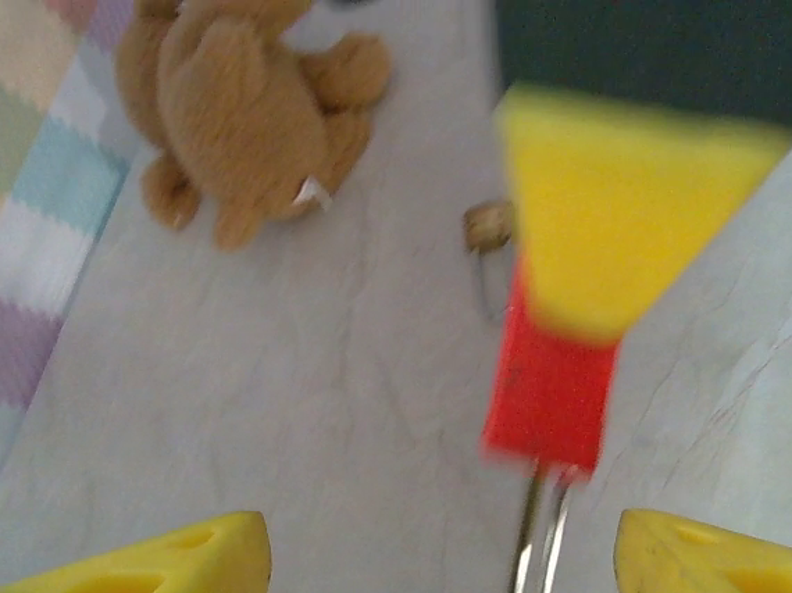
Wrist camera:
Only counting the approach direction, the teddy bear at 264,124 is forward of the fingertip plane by 0.294 m.
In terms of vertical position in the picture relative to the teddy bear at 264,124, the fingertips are further down.
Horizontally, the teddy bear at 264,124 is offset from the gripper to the left.
